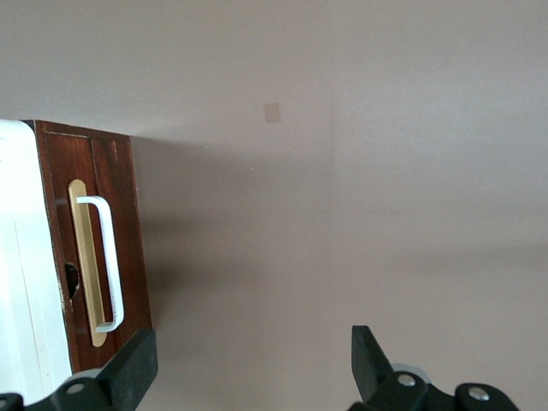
the pale wood strip @ [82, 265] observed depth ... 39 cm
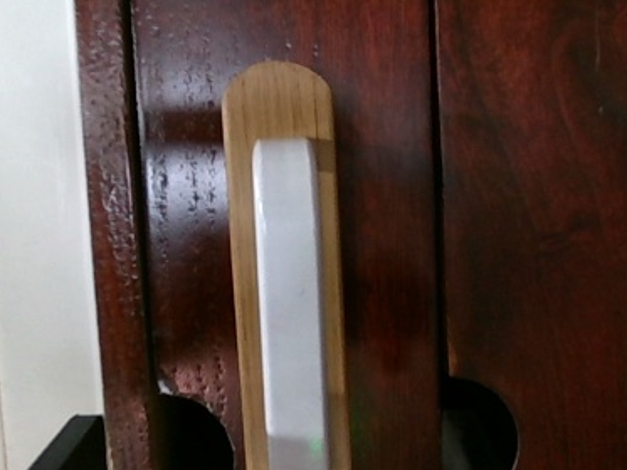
the white bar handle @ [286, 348] observed depth ... 15 cm
